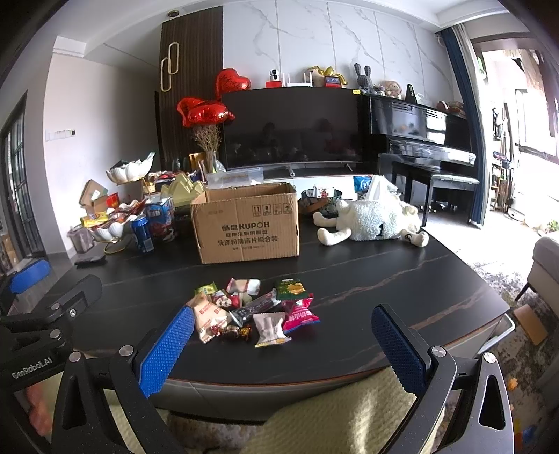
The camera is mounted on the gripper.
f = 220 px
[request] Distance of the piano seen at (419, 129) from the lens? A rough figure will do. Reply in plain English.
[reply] Estimated at 156 cm.
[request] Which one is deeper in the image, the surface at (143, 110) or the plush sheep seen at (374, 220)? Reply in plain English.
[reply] The surface at (143, 110) is more distant.
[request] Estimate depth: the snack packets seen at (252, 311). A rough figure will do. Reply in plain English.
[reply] That's 34 cm.
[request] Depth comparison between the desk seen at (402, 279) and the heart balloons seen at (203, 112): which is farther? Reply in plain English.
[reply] That would be the heart balloons.
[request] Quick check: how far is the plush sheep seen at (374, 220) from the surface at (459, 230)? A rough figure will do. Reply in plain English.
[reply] Approximately 171 cm.
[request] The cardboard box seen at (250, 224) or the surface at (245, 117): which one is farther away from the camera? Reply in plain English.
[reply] The surface at (245, 117), it's more distant.
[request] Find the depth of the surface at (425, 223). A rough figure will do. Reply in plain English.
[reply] It's 159 cm away.
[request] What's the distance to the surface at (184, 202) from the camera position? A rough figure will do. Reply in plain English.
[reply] Maybe 69 cm.
